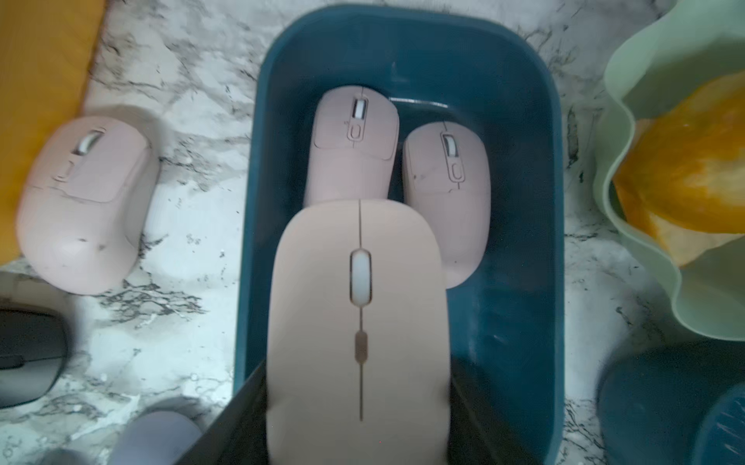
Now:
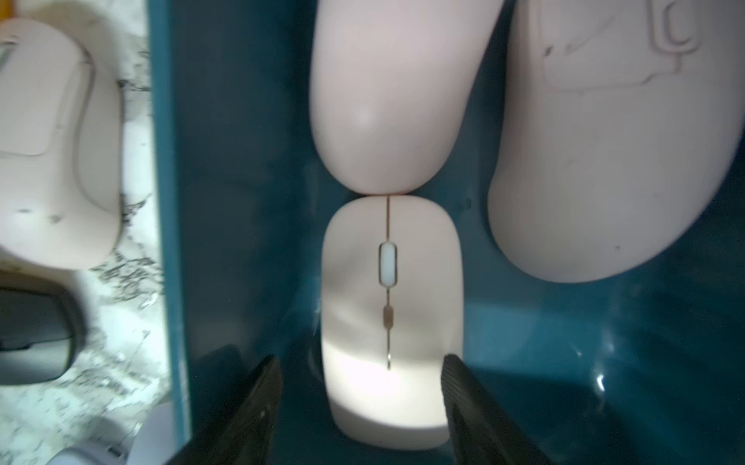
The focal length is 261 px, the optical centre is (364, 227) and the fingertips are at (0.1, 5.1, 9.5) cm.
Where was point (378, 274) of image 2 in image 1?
[350, 291]
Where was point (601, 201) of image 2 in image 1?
[441, 241]
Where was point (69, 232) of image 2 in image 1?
[105, 259]
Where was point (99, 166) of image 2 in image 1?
[136, 212]
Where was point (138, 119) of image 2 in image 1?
[169, 182]
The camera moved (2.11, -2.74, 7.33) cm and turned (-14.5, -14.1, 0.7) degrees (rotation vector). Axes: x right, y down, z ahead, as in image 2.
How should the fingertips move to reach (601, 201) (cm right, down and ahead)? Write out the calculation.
Same point in image 1: (441, 241)
Lens distortion: small
With the camera's turn undone = (441, 241) rotated by (14.5, 14.1, -0.7) degrees = (521, 170)
Shift in x = 521 - 601 = -80 px
Pixels from centre = 521 - 364 = 157 px
Depth = (focal length × move right - pixels from centre × move ahead) / shift = (261 × 2.11 - 157 × 7.33) / (-80) = (550.71 - 1150.81) / (-80) = -600.1 / (-80) = 7.5 cm
Right of the camera = (x - centre x) × depth / focal length = (601 - 364) × 7.5 / 261 = 6.8 cm
Down from the camera = (y - centre y) × depth / focal length = (201 - 227) × 7.5 / 261 = -0.7 cm
From the fingertips = (right, down, depth) - fingertips = (6.8, -0.7, 7.5) - (0.1, 5.1, 9.5) = (6.7, -5.8, -2.0) cm
Between the fingers? no
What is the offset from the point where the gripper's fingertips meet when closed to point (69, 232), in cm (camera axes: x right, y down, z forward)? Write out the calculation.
Same point in image 1: (105, 259)
Lens distortion: small
With the camera's turn undone = (105, 259) rotated by (14.5, 14.1, -0.7) degrees = (209, 195)
Shift in x = 209 - 69 = 140 px
Pixels from centre = 209 - 364 = -155 px
Depth = (focal length × move right - pixels from centre × move ahead) / shift = (261 × 2.11 - (-155) × 7.33) / 140 = (550.71 - (-1136.15)) / 140 = 1686.86 / 140 = 12.0 cm
Right of the camera = (x - centre x) × depth / focal length = (69 - 364) × 12.0 / 261 = -13.6 cm
Down from the camera = (y - centre y) × depth / focal length = (232 - 227) × 12.0 / 261 = 0.2 cm
From the fingertips = (right, down, depth) - fingertips = (-13.6, 0.2, 12.0) - (0.1, 5.1, 9.5) = (-13.7, -4.9, 2.5) cm
Between the fingers? no
